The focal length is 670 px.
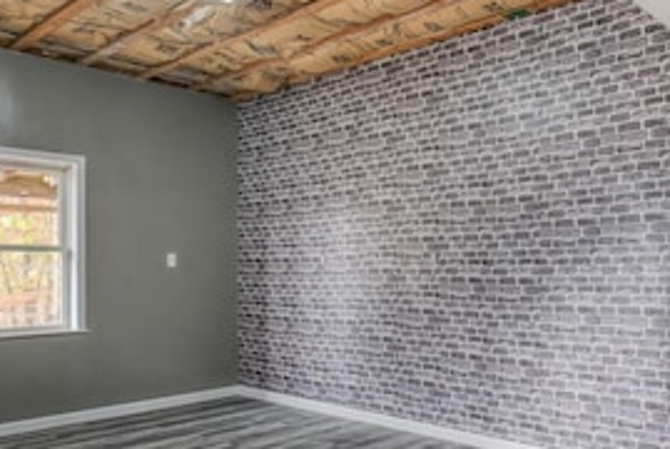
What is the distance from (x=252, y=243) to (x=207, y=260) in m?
0.49

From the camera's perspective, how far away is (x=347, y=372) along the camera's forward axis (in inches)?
239

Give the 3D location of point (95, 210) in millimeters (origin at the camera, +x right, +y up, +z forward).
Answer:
(-2126, 88, 6370)

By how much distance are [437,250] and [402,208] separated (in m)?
0.53

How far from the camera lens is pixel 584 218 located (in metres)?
4.45

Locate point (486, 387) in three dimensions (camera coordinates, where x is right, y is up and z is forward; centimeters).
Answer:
(118, -126, 493)

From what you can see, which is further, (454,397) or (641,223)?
(454,397)

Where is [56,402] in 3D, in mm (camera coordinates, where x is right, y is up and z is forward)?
(-2384, -1574, 5960)

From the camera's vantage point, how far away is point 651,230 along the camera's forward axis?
4.10 metres

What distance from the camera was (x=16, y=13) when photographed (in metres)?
5.25

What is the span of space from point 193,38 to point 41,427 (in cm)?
346

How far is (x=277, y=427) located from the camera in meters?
5.68

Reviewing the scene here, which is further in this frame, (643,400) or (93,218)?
(93,218)

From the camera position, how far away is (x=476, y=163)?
5138 mm

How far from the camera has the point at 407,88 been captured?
5715 millimetres

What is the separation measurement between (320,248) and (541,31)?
9.18ft

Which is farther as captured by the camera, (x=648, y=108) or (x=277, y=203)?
(x=277, y=203)

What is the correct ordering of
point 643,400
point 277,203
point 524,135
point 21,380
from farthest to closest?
point 277,203, point 21,380, point 524,135, point 643,400

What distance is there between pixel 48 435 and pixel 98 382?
0.71 m

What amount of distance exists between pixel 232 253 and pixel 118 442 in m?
2.55

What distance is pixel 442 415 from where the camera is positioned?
17.1 feet

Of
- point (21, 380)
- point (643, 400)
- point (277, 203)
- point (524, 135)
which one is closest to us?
point (643, 400)

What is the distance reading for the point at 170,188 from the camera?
6877mm
